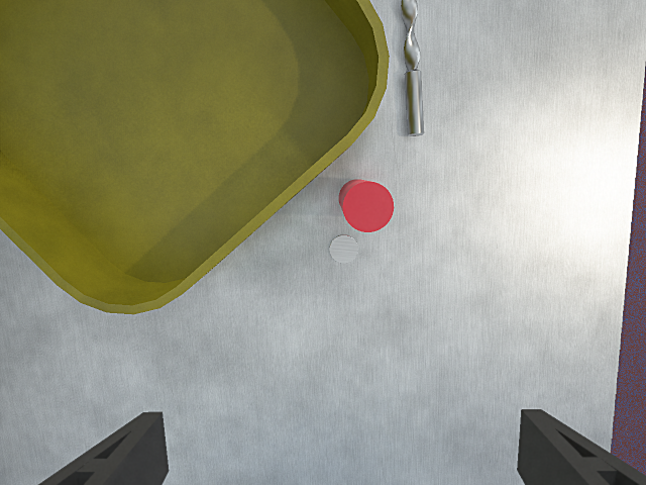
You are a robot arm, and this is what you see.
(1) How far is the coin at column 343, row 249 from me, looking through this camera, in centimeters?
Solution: It's about 32.8 centimeters away.
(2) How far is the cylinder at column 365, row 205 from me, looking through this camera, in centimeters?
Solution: I'd estimate 23.6 centimeters.
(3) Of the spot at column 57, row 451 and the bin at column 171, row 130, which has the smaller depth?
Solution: Pretty sure it's the bin at column 171, row 130.
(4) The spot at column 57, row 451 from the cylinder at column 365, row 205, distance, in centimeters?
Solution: Approximately 36.8 centimeters.
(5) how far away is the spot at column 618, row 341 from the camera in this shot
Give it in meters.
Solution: Roughly 0.342 meters.
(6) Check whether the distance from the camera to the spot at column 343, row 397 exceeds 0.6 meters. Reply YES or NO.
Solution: NO
